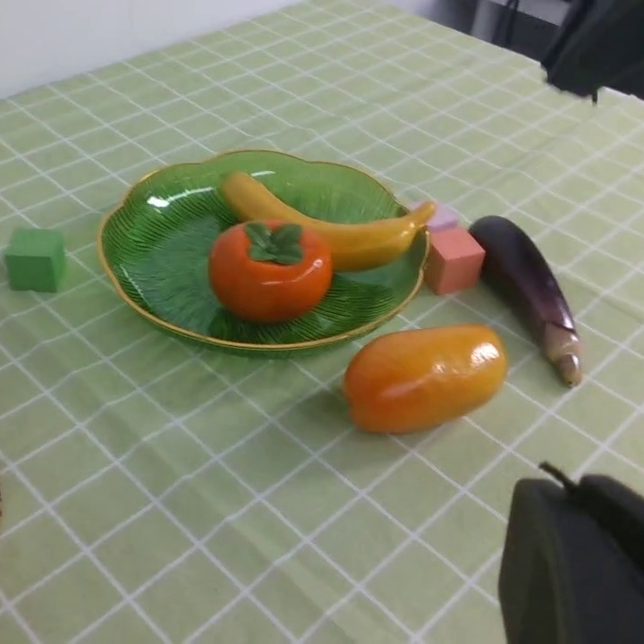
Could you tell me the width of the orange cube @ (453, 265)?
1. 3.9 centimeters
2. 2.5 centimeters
1. 3.9 centimeters
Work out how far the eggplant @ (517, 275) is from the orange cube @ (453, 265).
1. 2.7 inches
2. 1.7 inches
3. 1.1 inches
2. 1.7 inches
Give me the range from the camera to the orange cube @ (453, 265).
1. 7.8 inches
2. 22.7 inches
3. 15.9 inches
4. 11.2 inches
2. 22.7 inches
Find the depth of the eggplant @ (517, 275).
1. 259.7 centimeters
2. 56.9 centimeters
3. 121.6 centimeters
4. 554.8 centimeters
2. 56.9 centimeters
